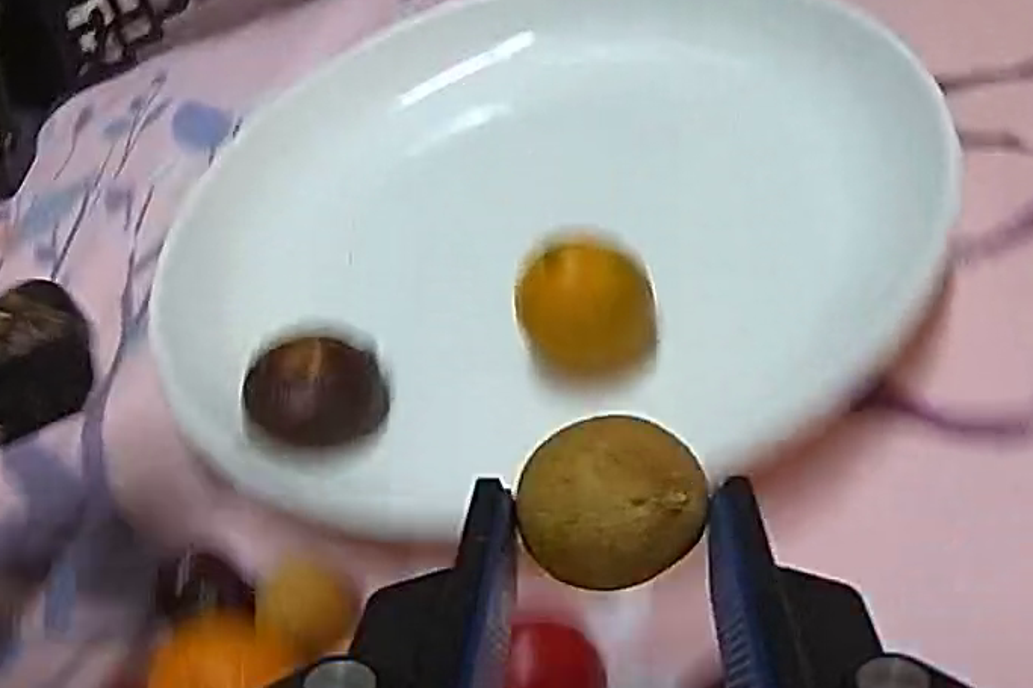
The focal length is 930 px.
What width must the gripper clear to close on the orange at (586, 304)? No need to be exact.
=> The width across the orange at (586, 304) works out to 0.04 meters.
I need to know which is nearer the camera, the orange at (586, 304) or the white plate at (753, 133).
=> Weighing the orange at (586, 304) against the white plate at (753, 133) for camera distance, the nearer is the orange.
